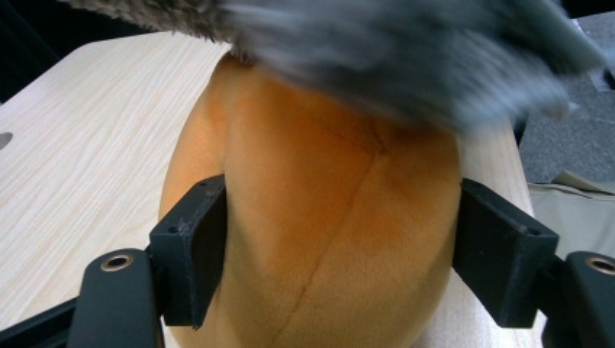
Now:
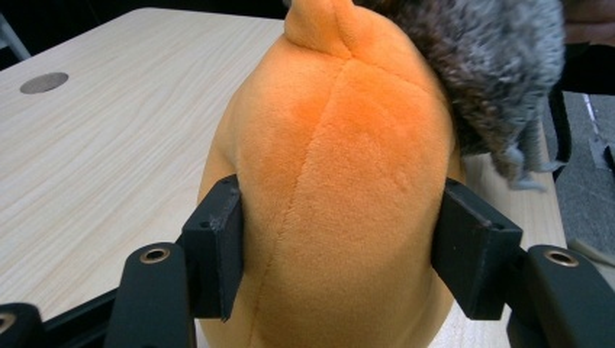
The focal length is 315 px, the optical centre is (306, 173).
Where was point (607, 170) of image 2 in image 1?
[609, 92]
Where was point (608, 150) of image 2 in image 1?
[607, 70]
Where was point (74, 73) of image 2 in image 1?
[19, 129]
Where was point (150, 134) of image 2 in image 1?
[92, 178]
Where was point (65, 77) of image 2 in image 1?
[10, 136]
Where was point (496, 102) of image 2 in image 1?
moved
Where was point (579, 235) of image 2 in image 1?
[592, 166]
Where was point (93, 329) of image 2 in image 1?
on the gripper
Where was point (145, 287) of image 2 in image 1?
on the gripper
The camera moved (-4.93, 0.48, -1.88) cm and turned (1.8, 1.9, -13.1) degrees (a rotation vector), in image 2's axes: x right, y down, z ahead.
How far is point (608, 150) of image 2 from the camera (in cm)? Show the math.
Same point in image 1: (607, 70)
Lens distortion: small
Corrected for the turn = (607, 70) rotated by (-1.8, -1.9, 13.1) degrees = (600, 151)
Shift in x = 600 - 608 = -8 px, too small to triangulate
Estimated depth ~ 115.9 cm
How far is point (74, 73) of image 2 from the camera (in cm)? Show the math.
Same point in image 1: (19, 129)
Lens distortion: small
Corrected for the turn = (19, 129) rotated by (-1.8, -1.9, 13.1) degrees = (19, 71)
Shift in x = 19 - 74 = -55 px
Pixels from centre = 19 - 306 = -287 px
Depth = (focal length * move right - pixels from centre * move ahead) / shift = (315 * (-4.93) - (-287) * (-1.88)) / (-55) = (-1552.95 - 539.56) / (-55) = -2092.51 / (-55) = 38.0 cm
